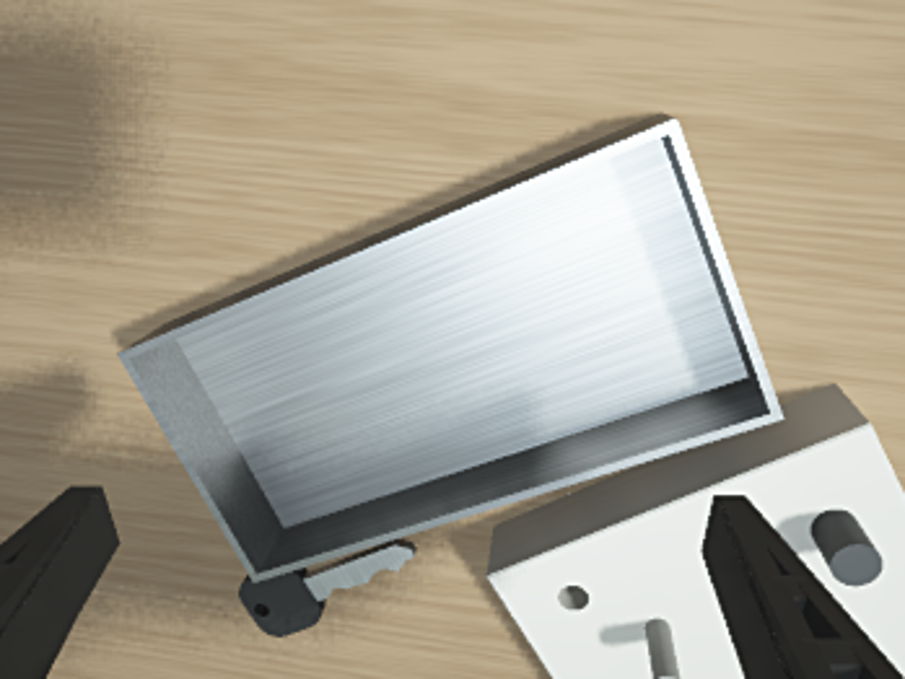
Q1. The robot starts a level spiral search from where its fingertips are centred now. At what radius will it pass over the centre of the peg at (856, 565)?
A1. roughly 8 cm

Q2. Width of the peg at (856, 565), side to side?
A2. roughly 1 cm

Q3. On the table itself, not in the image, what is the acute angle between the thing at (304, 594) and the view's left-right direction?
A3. roughly 28 deg

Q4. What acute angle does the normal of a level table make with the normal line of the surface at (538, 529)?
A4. roughly 90 deg

